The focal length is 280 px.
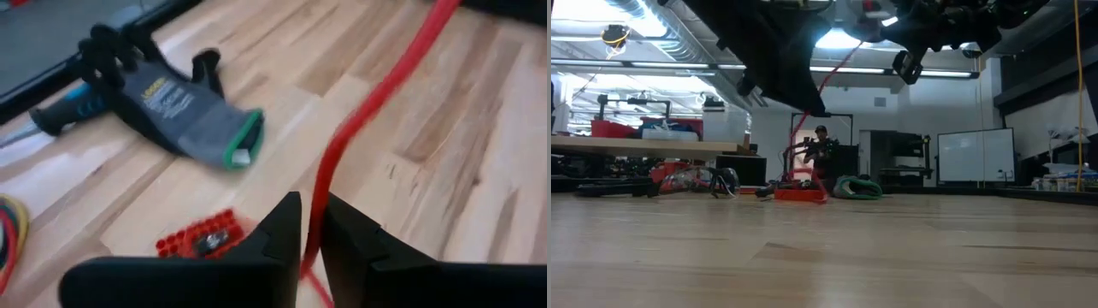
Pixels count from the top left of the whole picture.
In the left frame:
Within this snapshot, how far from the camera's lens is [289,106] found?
1.017ft

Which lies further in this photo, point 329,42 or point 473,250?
point 329,42

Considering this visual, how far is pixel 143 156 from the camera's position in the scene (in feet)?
0.909

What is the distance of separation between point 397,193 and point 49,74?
0.406m

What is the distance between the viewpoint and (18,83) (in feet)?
1.036

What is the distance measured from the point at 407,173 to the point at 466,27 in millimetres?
277

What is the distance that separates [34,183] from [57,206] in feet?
0.137

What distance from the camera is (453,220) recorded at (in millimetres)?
229

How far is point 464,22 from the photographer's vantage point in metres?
0.392

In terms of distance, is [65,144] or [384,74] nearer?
[65,144]

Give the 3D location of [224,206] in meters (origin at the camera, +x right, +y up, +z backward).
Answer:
(-0.045, -0.044, -0.244)

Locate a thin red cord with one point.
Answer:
(368, 102)

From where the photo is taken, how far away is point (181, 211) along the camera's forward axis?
242 millimetres

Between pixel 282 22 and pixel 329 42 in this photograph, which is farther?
pixel 282 22

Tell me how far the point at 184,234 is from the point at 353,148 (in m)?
0.174

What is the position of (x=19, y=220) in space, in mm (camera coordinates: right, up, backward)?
(-223, -55, -238)

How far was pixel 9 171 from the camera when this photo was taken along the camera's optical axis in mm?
273

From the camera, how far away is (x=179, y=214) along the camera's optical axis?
241 mm
